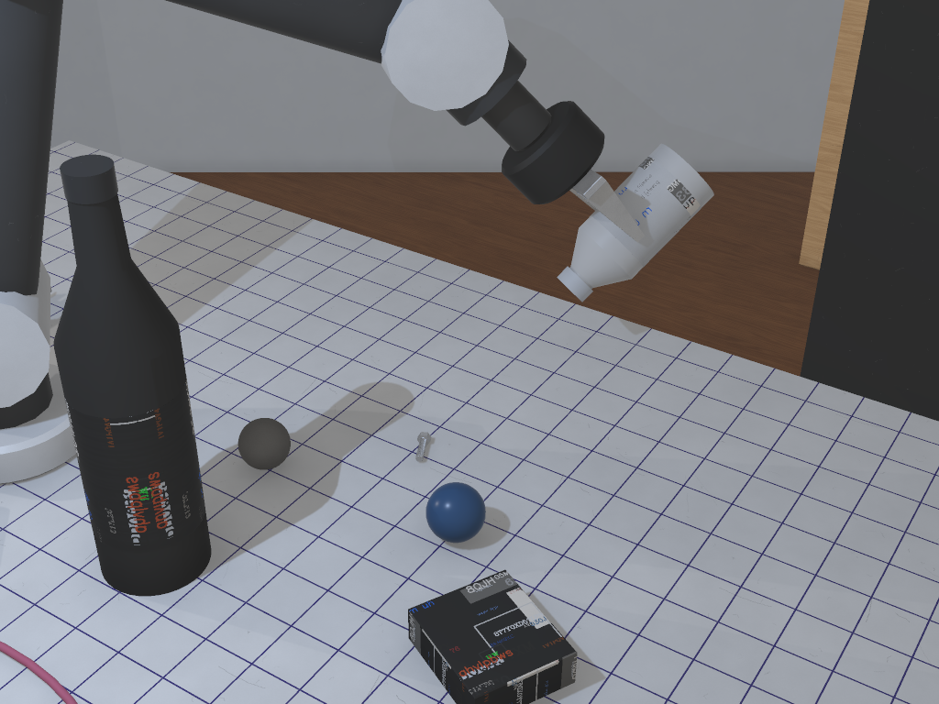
Looking at this photo, what's the depth of the bolt at pixel (x=422, y=445), in centimetres? 97.5
Looking at this photo, what's the depth of the box at pixel (x=491, y=643), in centimetres? 77.5
Looking at this photo, what's the depth of the bottle at pixel (x=654, y=212), in centimetres? 101.0
Looking at this photo, what's the depth of the ball at pixel (x=264, y=444), in centimetres? 93.6
Looking at this photo, what's the depth of the spot at (x=579, y=617), in centimetres? 83.3
Looking at this photo, what's the depth of the spot at (x=515, y=158), in centimetres? 99.9
how far the ball at pixel (x=264, y=444) from the bolt at pixel (x=422, y=445)
(in centimetres) 12.3
Report the depth value at the spot at (x=189, y=440). (in centimetres) 81.2
